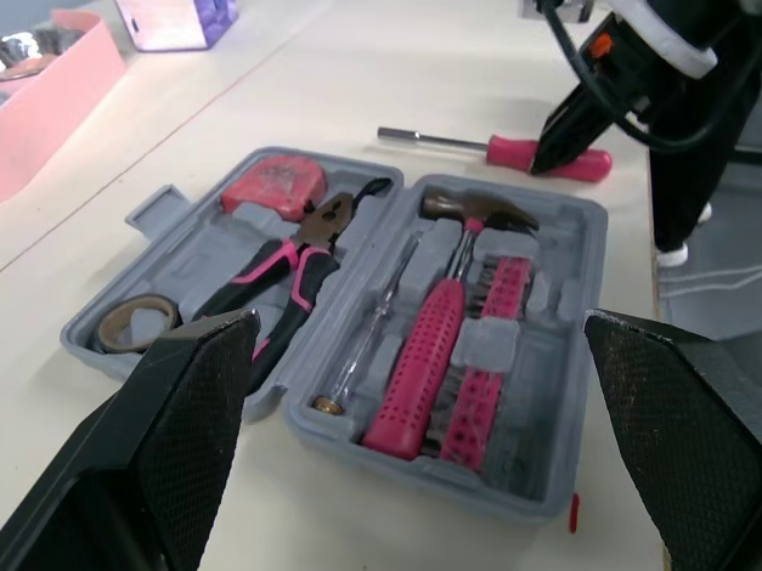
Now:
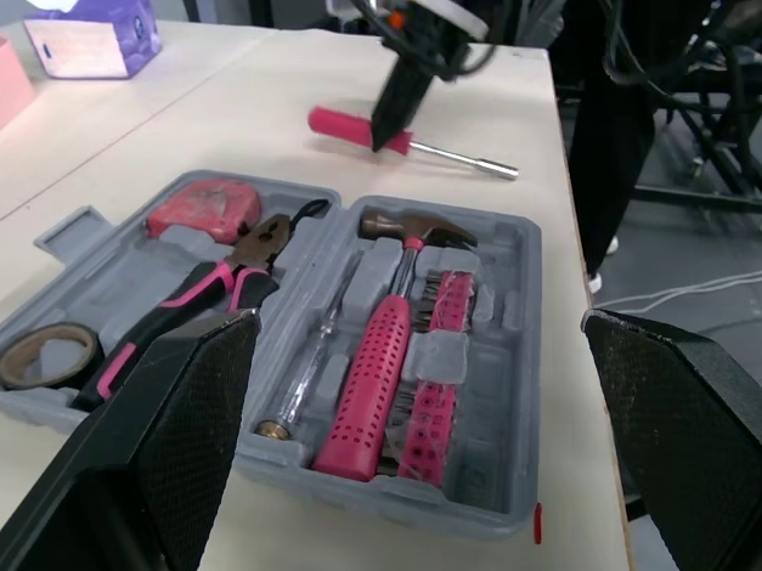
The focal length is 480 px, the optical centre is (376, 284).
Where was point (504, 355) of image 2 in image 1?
[557, 344]
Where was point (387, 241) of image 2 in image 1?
[447, 222]
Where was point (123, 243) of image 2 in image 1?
[200, 219]
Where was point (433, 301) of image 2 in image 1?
[488, 287]
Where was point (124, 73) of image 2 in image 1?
[203, 44]
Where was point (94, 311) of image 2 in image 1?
[175, 284]
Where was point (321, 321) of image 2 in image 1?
[377, 302]
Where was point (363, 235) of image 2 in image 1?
[424, 215]
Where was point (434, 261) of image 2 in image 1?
[493, 245]
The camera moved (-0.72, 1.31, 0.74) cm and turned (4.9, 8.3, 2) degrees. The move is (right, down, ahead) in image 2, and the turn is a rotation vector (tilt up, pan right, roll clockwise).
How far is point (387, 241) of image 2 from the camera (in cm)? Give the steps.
Same point in image 1: (447, 222)
Lens distortion: small
With the camera's turn undone = (447, 222) rotated by (-4.9, -8.3, -2) degrees = (375, 263)
Shift in y = 263 - 241 = 22 px
Pixels from centre = 263 - 284 = -21 px
Depth = (focal length · move down - pixels from centre · move ahead) / shift = (480 · 1.31 - (-21) · 0.74) / 22 = (628.8 - (-15.54)) / 22 = 644.34 / 22 = 29.3 cm
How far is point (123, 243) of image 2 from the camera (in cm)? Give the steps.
Same point in image 1: (200, 219)
Lens distortion: small
With the camera's turn undone = (200, 219) rotated by (-4.9, -8.3, -2) degrees = (116, 265)
Shift in y = 265 - 243 = 22 px
Pixels from centre = 265 - 284 = -19 px
Depth = (focal length · move down - pixels from centre · move ahead) / shift = (480 · 1.31 - (-19) · 0.74) / 22 = (628.8 - (-14.06)) / 22 = 642.86 / 22 = 29.2 cm
